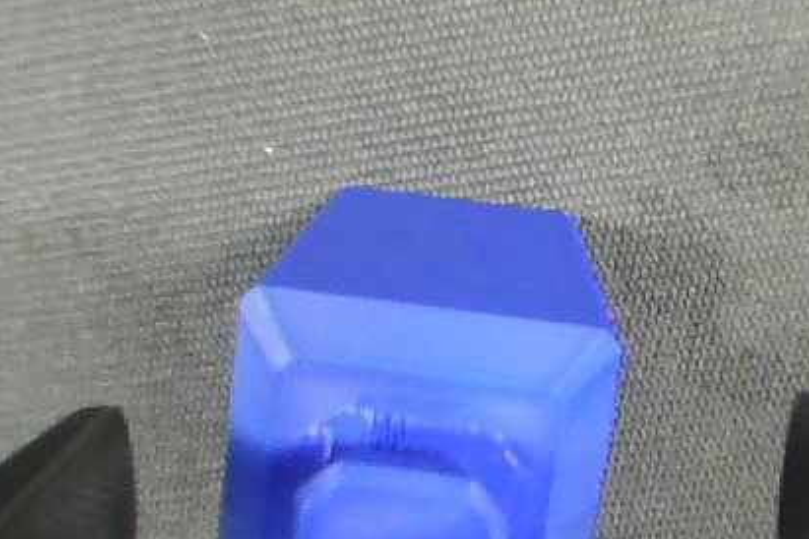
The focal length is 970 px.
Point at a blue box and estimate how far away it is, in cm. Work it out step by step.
Position in the image: (426, 374)
Endpoints: (232, 408), (605, 454)
Apparent size = √((605 − 232)² + (454 − 408)²) = 376 px
Physical size ≈ 4.8 cm
Depth = focal length × physical size / apparent size = 970 × 4.8 / 376 = 12.4 cm
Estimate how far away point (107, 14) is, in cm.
18.9
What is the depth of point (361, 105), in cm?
18.9
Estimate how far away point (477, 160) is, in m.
0.190
